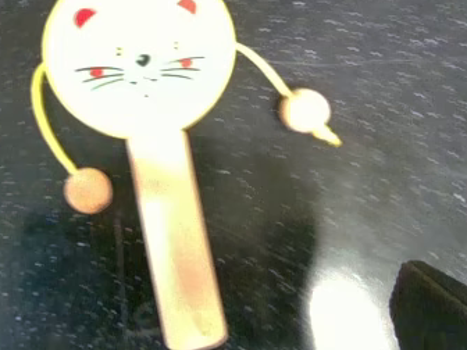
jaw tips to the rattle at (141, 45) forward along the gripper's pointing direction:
3.2 centimeters
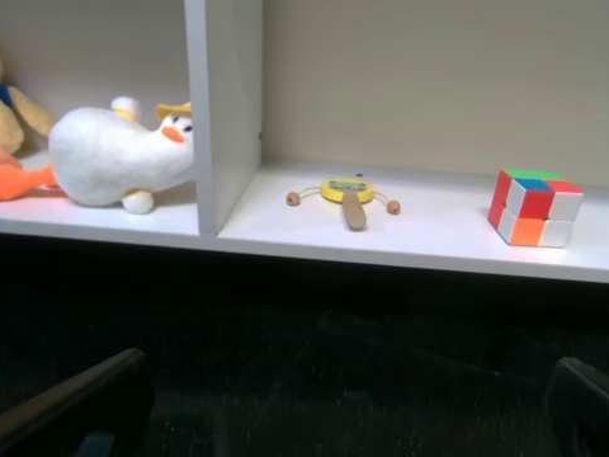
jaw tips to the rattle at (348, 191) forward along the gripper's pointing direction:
29.6 centimeters
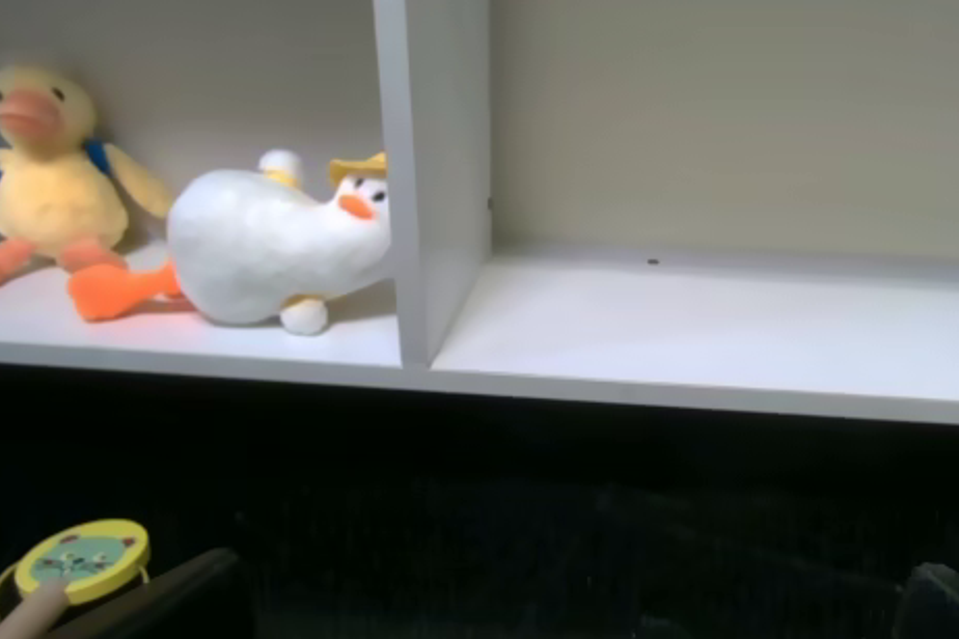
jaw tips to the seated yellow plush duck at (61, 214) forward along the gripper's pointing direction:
29.6 centimeters
